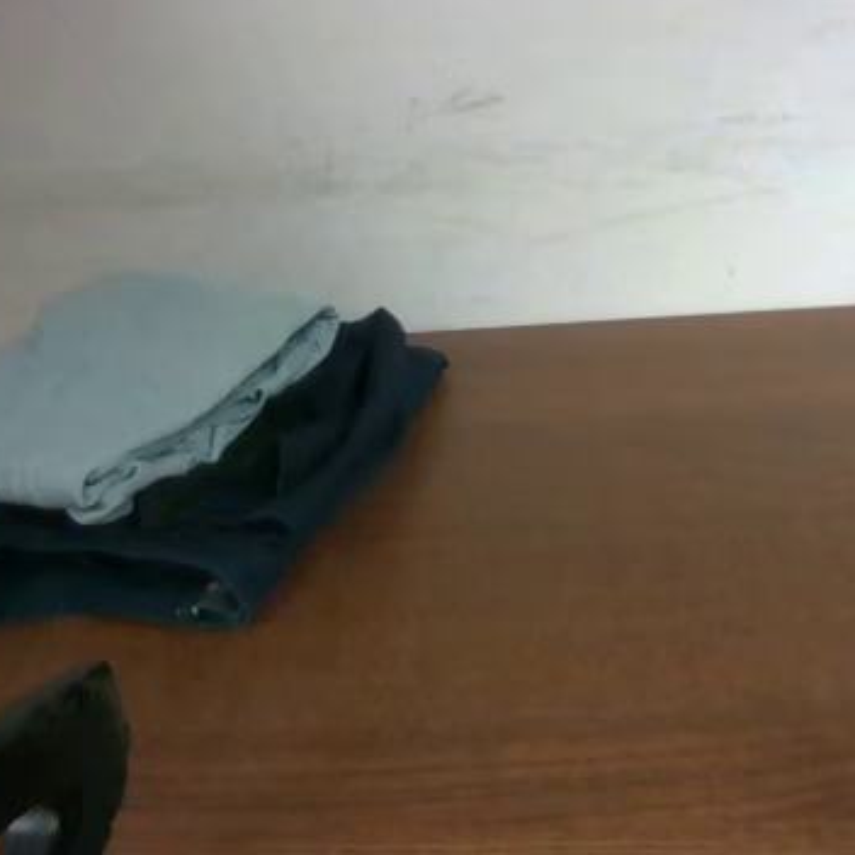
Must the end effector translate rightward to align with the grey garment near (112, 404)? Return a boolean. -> false
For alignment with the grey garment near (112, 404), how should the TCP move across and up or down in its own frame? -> 20.9 cm left, 10.2 cm down
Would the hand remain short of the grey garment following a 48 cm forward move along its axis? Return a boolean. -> false
